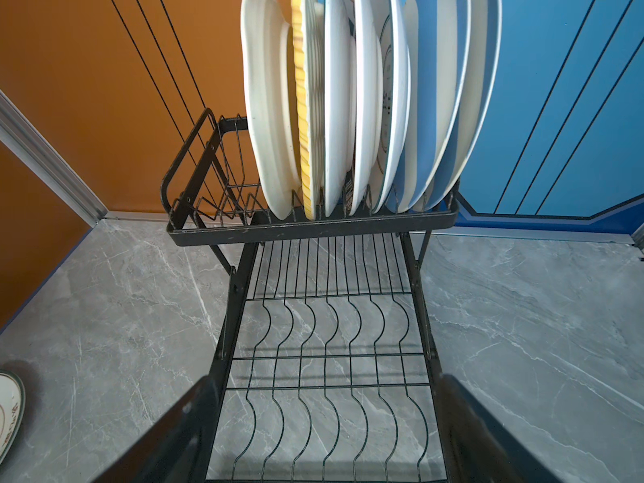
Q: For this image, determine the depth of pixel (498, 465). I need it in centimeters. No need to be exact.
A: Approximately 6 centimeters.
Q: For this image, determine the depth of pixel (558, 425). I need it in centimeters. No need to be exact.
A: Approximately 33 centimeters.
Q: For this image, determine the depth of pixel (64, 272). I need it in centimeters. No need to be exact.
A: Approximately 58 centimeters.
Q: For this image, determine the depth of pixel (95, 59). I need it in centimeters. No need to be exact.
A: Approximately 44 centimeters.
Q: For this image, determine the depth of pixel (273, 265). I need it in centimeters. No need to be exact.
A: Approximately 53 centimeters.
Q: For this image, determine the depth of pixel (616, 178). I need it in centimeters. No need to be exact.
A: Approximately 44 centimeters.
